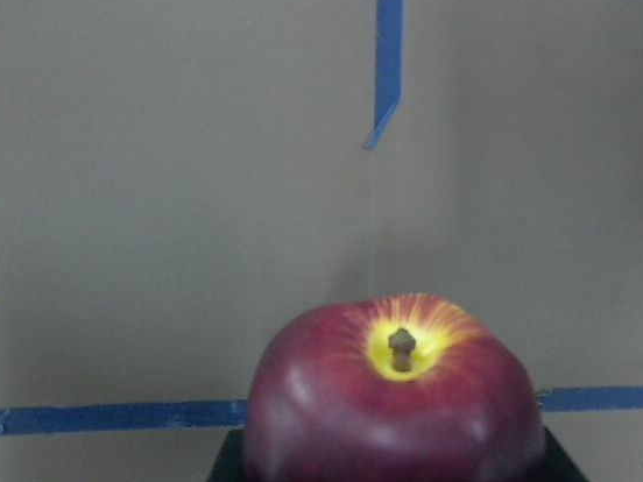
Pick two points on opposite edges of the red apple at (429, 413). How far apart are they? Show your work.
Real size ≈ 9.0 cm
Edges: (247, 413), (538, 413)
Size in the image = 538 - 247 = 291 px
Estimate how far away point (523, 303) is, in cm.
21.5
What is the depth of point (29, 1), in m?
0.183
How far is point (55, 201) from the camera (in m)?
0.190
